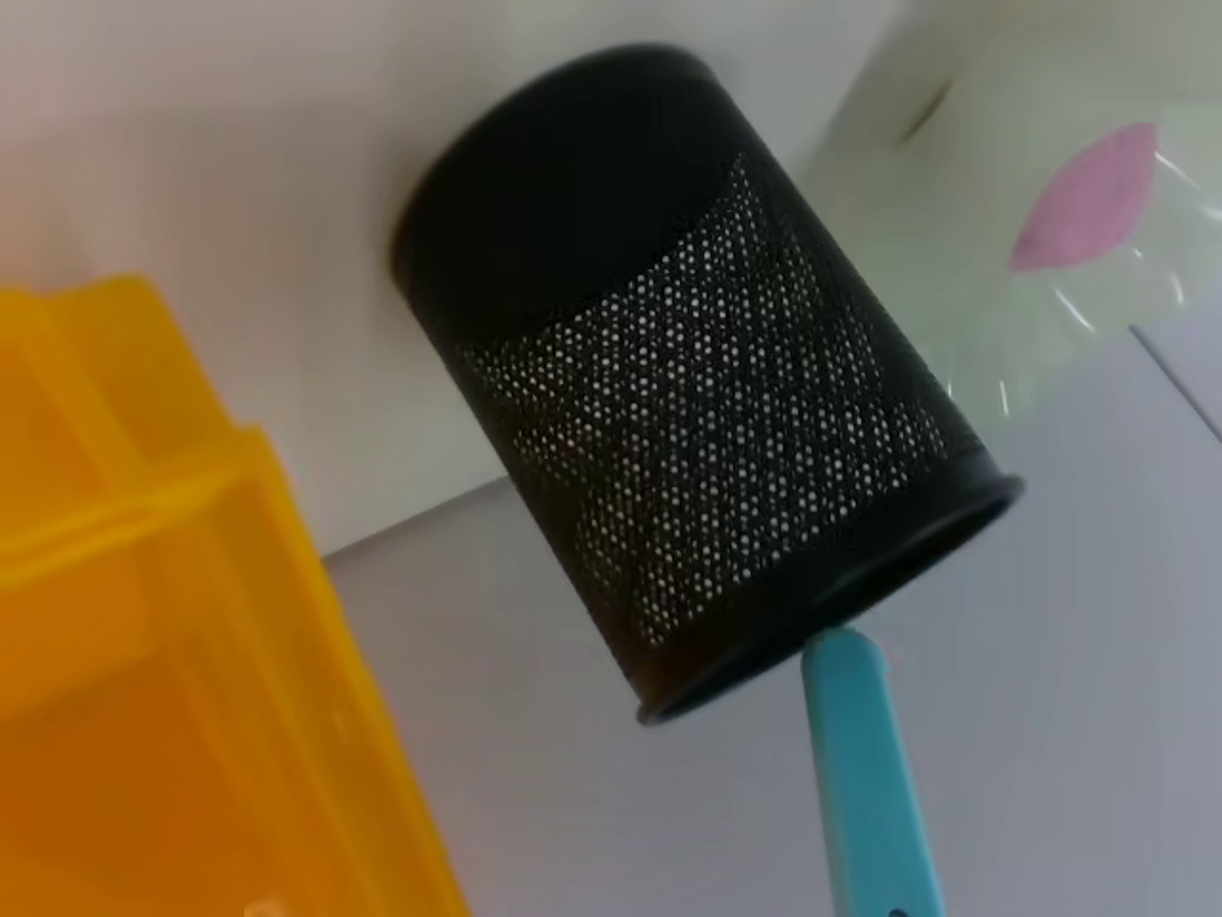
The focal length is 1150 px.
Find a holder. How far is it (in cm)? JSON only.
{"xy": [707, 459], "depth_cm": 19.1}
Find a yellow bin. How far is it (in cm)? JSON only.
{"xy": [153, 631], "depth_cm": 31.1}
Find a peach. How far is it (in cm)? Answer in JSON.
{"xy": [1089, 191], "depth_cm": 28.8}
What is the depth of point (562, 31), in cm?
20.2
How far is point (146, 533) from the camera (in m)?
0.13
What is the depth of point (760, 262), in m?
0.20
